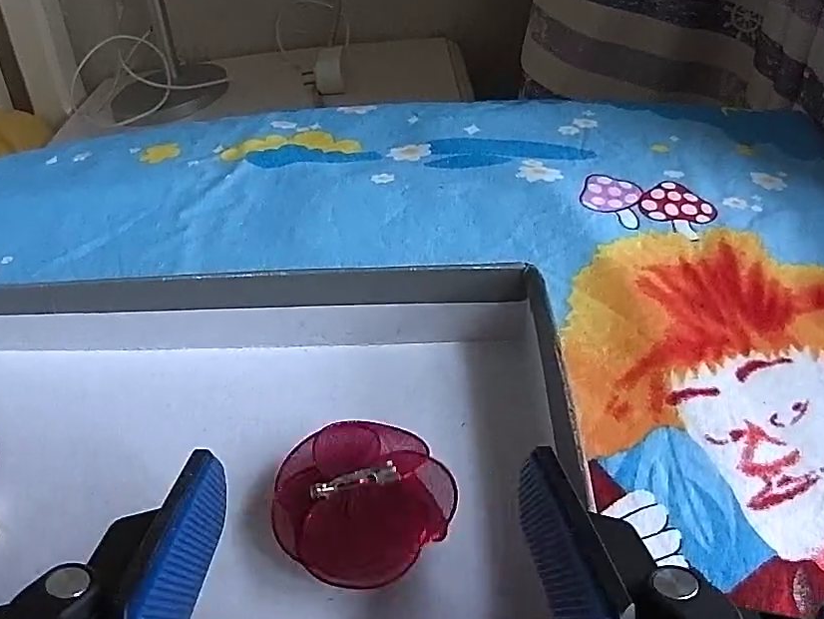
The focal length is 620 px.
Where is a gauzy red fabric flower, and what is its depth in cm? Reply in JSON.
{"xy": [366, 517], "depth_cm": 13.4}
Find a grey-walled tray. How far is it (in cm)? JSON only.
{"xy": [192, 293], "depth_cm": 19.0}
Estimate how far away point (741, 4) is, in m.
0.389
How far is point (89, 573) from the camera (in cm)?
7.5
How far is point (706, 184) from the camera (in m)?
0.257
